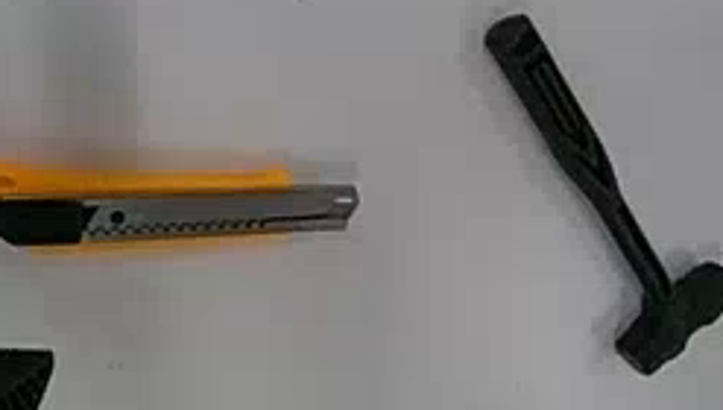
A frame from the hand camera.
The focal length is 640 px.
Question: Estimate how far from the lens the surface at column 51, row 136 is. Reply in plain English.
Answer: Its depth is about 23.3cm.

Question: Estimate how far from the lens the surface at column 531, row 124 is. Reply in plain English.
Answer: Its depth is about 31.4cm.

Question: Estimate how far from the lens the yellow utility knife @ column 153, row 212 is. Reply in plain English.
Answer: Its depth is about 23.9cm.

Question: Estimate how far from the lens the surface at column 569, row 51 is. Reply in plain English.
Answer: Its depth is about 31.2cm.

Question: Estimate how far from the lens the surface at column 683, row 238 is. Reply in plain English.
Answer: Its depth is about 37.1cm.

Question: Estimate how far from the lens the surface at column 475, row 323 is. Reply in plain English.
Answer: Its depth is about 33.3cm.

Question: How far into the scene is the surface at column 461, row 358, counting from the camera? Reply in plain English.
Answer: Close to 33.5cm.

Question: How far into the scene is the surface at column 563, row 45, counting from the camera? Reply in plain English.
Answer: 31.0cm or so.

